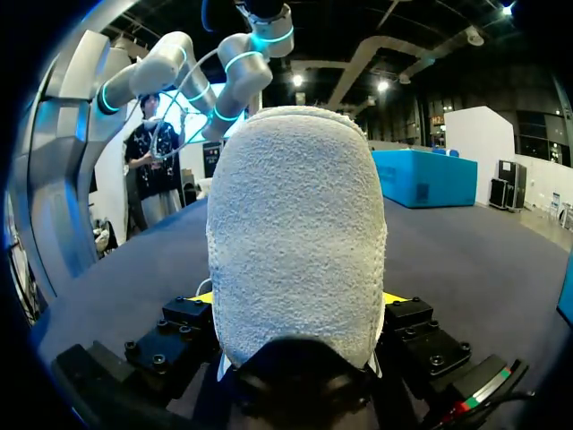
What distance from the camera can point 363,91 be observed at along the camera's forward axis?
5521mm

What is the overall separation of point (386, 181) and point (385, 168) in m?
0.038

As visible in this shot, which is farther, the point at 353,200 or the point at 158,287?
the point at 158,287

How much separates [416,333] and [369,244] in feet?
0.153

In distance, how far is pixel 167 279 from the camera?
0.566 ft

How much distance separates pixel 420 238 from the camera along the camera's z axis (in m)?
0.245

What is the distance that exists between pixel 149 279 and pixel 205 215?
0.282m

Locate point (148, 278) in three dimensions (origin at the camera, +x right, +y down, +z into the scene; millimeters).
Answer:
(-187, 72, 170)

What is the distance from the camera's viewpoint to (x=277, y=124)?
0.199ft

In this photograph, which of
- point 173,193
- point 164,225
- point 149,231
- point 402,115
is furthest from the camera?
point 402,115

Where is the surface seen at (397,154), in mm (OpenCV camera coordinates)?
(259, -174, 429)

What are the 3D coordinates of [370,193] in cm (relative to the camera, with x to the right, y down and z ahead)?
(2.5, -0.9, 6.2)

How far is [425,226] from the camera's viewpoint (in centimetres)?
29.1

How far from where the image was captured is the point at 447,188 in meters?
0.384

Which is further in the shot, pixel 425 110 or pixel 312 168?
pixel 425 110

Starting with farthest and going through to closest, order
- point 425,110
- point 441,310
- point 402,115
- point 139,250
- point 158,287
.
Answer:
1. point 402,115
2. point 425,110
3. point 139,250
4. point 158,287
5. point 441,310

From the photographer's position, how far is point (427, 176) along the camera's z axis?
374mm

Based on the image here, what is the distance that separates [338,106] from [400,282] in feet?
25.540

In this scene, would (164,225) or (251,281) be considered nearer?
(251,281)

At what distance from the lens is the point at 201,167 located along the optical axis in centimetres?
417.9

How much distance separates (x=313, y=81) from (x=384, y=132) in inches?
124.90

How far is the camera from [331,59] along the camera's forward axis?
4063 millimetres

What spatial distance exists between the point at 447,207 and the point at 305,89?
680.4cm
